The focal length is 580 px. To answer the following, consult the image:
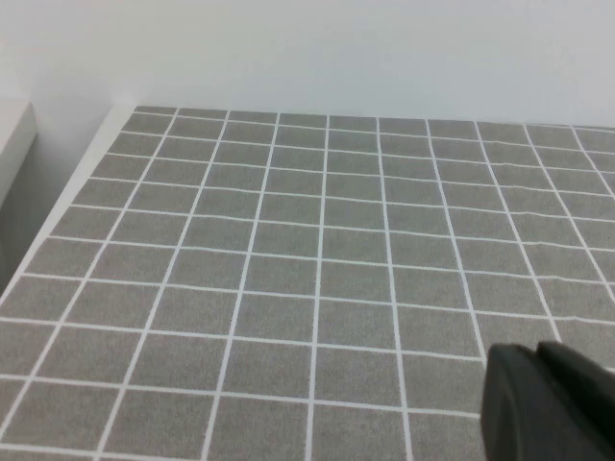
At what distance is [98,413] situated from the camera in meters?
0.318

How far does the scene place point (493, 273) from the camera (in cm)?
44.6

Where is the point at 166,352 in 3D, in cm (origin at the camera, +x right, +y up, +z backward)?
(-8.4, -7.0, -35.5)

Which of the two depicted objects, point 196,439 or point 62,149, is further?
point 62,149

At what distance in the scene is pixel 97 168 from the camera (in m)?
0.516

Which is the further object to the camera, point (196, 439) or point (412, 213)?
point (412, 213)

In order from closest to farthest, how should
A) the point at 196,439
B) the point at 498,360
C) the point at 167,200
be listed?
the point at 498,360, the point at 196,439, the point at 167,200

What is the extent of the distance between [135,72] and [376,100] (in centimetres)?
25.1

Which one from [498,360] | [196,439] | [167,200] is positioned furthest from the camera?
[167,200]

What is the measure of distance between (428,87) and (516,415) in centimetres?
56.8

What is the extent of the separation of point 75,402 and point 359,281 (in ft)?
0.670

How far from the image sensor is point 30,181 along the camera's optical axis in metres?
0.678

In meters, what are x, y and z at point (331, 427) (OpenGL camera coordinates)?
(0.015, -0.105, -0.323)

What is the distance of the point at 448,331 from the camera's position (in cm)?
39.5

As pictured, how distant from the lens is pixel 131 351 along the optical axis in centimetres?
35.4

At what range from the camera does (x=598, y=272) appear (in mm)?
460

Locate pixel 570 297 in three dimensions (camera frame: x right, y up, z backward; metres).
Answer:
(0.197, -0.044, -0.432)

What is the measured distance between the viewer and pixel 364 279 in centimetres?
42.6

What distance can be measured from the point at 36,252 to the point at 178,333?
133 millimetres

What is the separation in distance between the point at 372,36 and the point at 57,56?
0.315 m

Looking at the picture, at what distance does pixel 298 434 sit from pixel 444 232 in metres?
0.229

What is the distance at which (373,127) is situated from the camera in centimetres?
62.9

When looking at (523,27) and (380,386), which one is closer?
(380,386)
